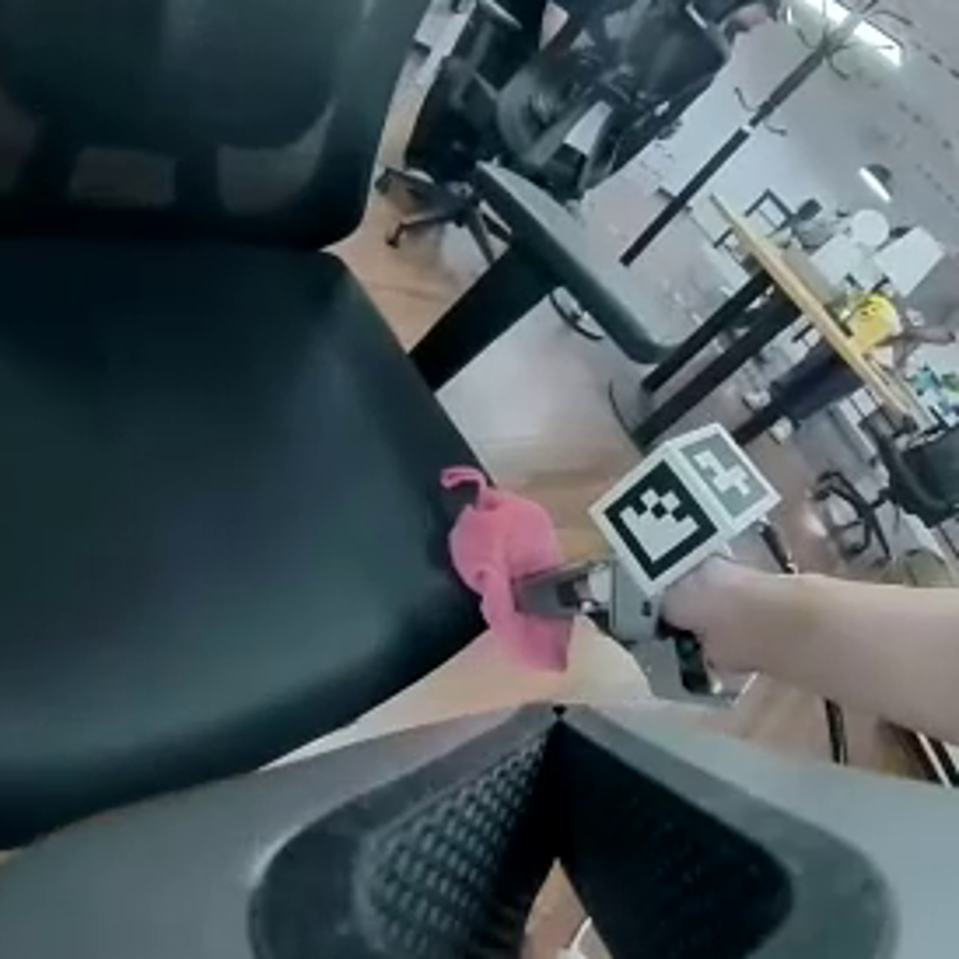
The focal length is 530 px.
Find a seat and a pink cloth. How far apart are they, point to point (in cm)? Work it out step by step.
Seat: pixel (113, 456), depth ≈ 28.4 cm
Pink cloth: pixel (505, 537), depth ≈ 40.2 cm
Gap in the image plane ≈ 25.2 cm
Depth gap = 40.2 − 28.4 = 11.8 cm
Distance = √(gap in the image plane² + depth gap²) = √(25.2² + 11.8²) = 27.8 cm
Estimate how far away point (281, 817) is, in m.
0.06
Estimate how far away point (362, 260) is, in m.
1.41
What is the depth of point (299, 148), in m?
0.42
